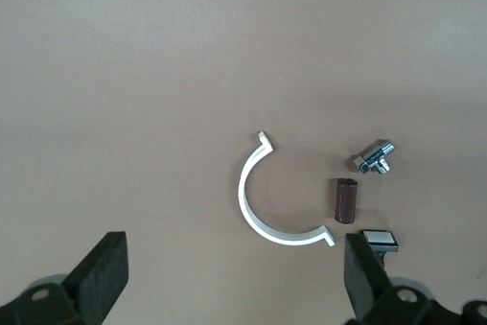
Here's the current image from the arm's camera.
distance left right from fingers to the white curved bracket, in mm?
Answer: 102 mm to the right
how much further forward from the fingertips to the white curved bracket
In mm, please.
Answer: 378 mm
